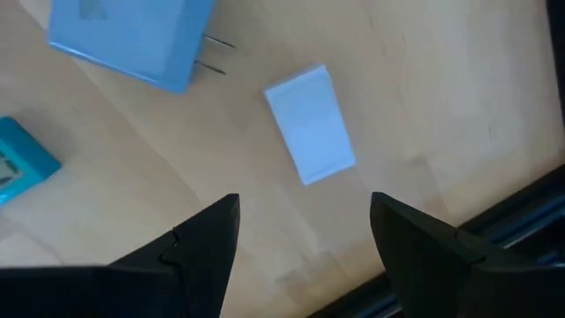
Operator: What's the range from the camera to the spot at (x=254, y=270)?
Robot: About 210 millimetres.
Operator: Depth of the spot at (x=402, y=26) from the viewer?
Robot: About 161 millimetres.
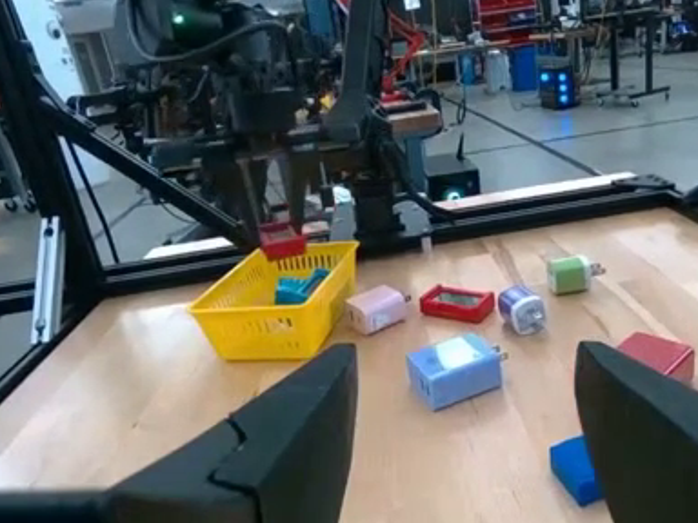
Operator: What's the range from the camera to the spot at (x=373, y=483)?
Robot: About 351 millimetres.
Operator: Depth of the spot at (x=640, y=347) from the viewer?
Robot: About 380 millimetres.
